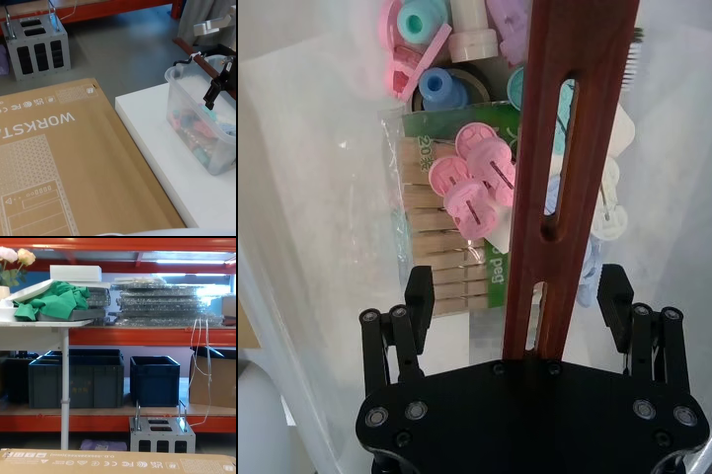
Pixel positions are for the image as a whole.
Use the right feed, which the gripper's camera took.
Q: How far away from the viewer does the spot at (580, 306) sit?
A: 30.0 cm
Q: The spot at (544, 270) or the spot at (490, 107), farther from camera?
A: The spot at (490, 107)
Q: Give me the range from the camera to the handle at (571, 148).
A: 9.3 cm
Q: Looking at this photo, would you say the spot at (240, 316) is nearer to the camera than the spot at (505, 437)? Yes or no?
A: No
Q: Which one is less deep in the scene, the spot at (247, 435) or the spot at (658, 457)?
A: The spot at (658, 457)
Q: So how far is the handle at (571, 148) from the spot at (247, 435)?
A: 53.9 cm
